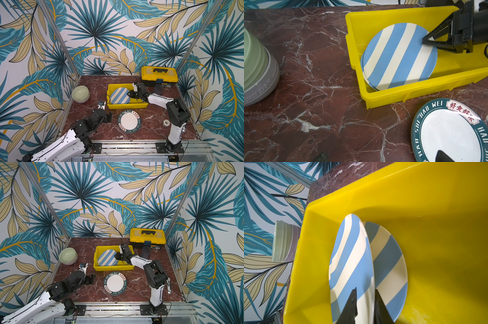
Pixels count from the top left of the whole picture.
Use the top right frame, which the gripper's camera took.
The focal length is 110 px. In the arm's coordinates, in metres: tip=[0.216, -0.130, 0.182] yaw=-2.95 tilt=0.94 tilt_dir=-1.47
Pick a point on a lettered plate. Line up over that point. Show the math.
Lettered plate: pixel (453, 139)
Spot straight below the gripper: (370, 154)
Error right in the image ≈ 0.207 m
Error up in the image ≈ 0.029 m
Image right, in the arm's axes = (cos(yaw), sin(yaw)) = (cos(-2.95), sin(-2.95)) = (-0.982, -0.190)
Image up, in the arm's axes = (-sin(yaw), cos(yaw)) = (0.190, -0.982)
Move = error right × image right + error up × image up = 0.207 × (-0.982, -0.190) + 0.029 × (0.190, -0.982) = (-0.198, -0.068) m
Goal = tip + move = (0.216, -0.130) + (-0.198, -0.068) = (0.018, -0.198) m
Length of the move = √((-0.198)² + (-0.068)²) = 0.209 m
Lined up before moving (within 0.02 m)? 0.209 ≥ 0.02, so no
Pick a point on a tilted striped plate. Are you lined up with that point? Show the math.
Tilted striped plate: pixel (398, 55)
Spot straight below the gripper: (370, 154)
Error right in the image ≈ 0.066 m
Error up in the image ≈ 0.228 m
Image right, in the arm's axes = (cos(yaw), sin(yaw)) = (cos(-2.95), sin(-2.95)) = (-0.982, -0.190)
Image up, in the arm's axes = (-sin(yaw), cos(yaw)) = (0.190, -0.982)
Move = error right × image right + error up × image up = 0.066 × (-0.982, -0.190) + 0.228 × (0.190, -0.982) = (-0.021, -0.236) m
Goal = tip + move = (0.216, -0.130) + (-0.021, -0.236) = (0.195, -0.366) m
Length of the move = √((-0.021)² + (-0.236)²) = 0.237 m
Lined up (within 0.02 m)? 0.237 ≥ 0.02, so no
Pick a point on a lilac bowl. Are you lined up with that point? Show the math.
Lilac bowl: pixel (259, 90)
Spot straight below the gripper: (370, 154)
Error right in the image ≈ -0.244 m
Error up in the image ≈ 0.117 m
Image right, in the arm's axes = (cos(yaw), sin(yaw)) = (cos(-2.95), sin(-2.95)) = (-0.982, -0.190)
Image up, in the arm's axes = (-sin(yaw), cos(yaw)) = (0.190, -0.982)
Move = error right × image right + error up × image up = -0.244 × (-0.982, -0.190) + 0.117 × (0.190, -0.982) = (0.262, -0.069) m
Goal = tip + move = (0.216, -0.130) + (0.262, -0.069) = (0.478, -0.199) m
Length of the move = √(0.262² + (-0.069)²) = 0.271 m
Lined up (within 0.02 m)? 0.271 ≥ 0.02, so no
